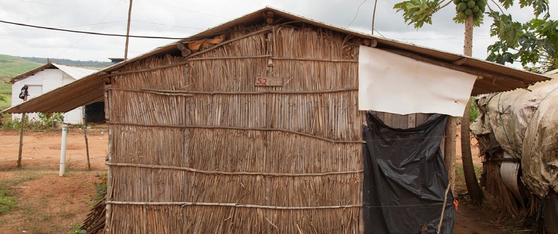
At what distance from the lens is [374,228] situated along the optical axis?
5539 mm

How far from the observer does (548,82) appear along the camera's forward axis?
7.25 metres

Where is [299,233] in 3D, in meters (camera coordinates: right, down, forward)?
(0.32, 1.78, 5.56)

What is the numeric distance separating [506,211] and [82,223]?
847 cm

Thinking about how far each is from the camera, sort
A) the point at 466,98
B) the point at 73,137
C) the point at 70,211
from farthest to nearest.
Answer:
the point at 73,137
the point at 70,211
the point at 466,98

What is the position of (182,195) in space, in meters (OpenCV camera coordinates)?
(-1.51, 1.22, 5.67)

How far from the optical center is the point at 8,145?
15.8m

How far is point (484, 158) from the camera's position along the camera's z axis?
348 inches

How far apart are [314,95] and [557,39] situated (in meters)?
6.58

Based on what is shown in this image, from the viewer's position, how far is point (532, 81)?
17.7 ft

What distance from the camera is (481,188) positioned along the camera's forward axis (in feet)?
29.3

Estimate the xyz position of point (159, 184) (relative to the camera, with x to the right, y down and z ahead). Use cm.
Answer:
(-188, 106, 569)

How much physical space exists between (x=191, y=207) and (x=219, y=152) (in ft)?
3.19

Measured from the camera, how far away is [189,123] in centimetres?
564

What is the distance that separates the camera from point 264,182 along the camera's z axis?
220 inches

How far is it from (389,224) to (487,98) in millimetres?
5325

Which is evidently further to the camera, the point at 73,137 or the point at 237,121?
the point at 73,137

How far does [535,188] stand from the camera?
19.7 feet

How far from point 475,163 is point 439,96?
10742mm

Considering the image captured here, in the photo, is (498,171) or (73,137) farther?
(73,137)

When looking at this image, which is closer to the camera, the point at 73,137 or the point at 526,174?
the point at 526,174

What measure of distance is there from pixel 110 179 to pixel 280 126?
9.11ft

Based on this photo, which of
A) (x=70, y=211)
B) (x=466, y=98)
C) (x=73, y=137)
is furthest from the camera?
(x=73, y=137)
